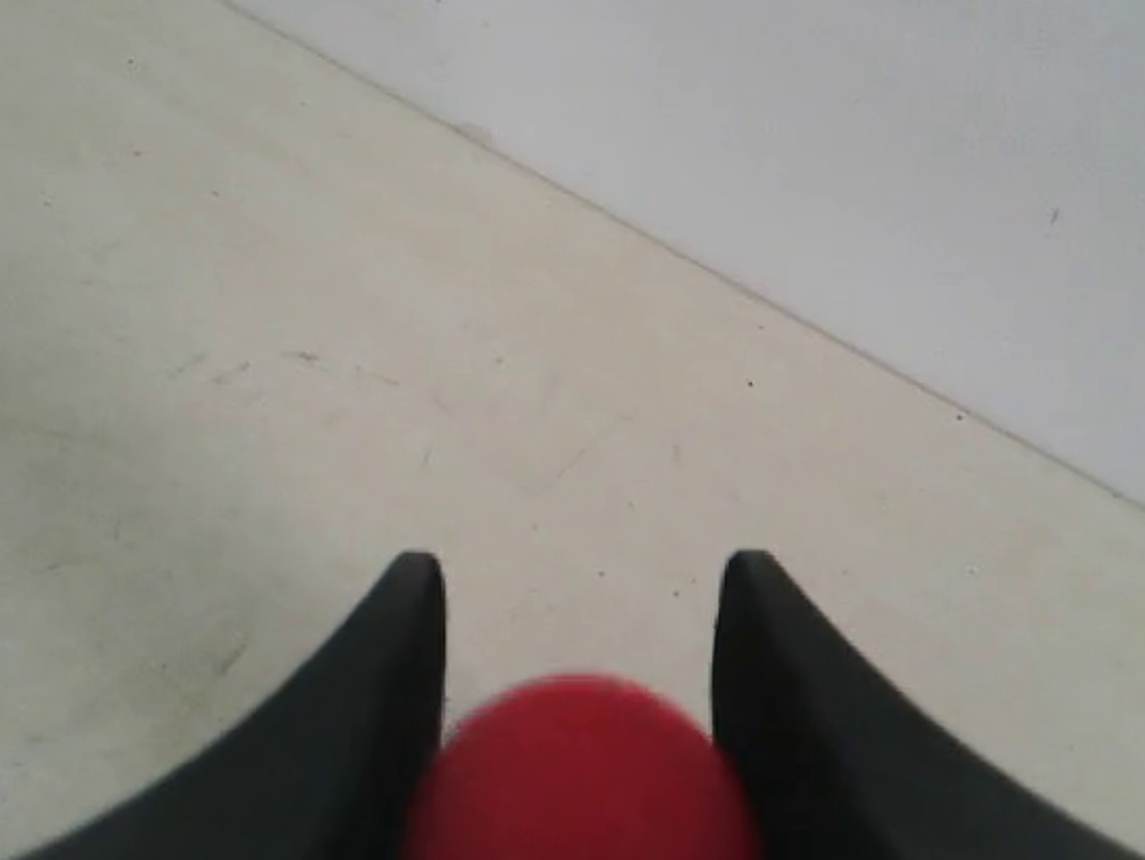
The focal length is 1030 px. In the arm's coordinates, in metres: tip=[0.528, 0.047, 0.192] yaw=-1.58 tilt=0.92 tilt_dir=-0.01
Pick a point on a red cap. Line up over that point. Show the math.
Red cap: at (578, 791)
Going straight down, the gripper lands at: (572, 858)
Gap right in the picture ~ -0.001 m
Gap up in the picture ~ -0.022 m (measured in the arm's xy plane; from this camera angle, the point appears above the landing spot)
Picture right, in the arm's axes = (cos(yaw), sin(yaw)) = (cos(-1.58), sin(-1.58)) = (-0.009, -1.000)
Picture up, in the arm's axes = (-sin(yaw), cos(yaw)) = (1.000, -0.009)
Move = gap right * picture right + gap up * picture up = -0.001 * (-0.009, -1.000) + (-0.022) * (1.000, -0.009) = (-0.022, 0.001) m
Goal = tip + move = (0.528, 0.047) + (-0.022, 0.001) = (0.506, 0.048) m
Distance to move = sqrt((-0.022)**2 + 0.001**2) = 0.022 m
Already lined up (within 0.02 m)? 0.022 >= 0.02, so no
